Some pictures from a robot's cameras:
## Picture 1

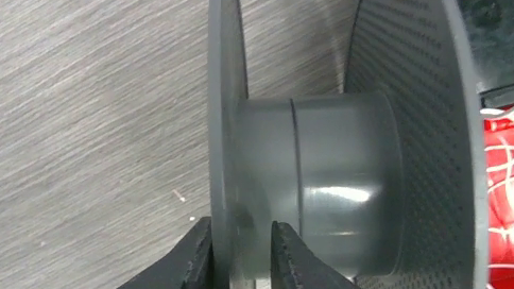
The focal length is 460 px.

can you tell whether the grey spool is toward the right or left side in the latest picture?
right

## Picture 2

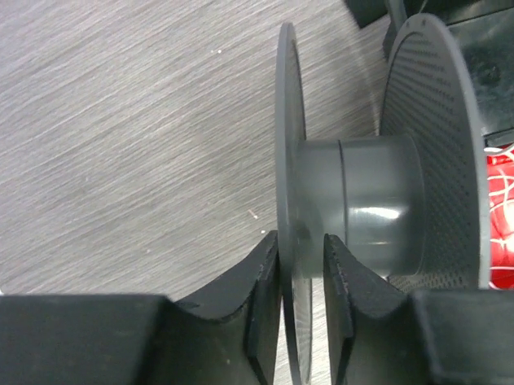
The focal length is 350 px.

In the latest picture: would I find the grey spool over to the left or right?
right

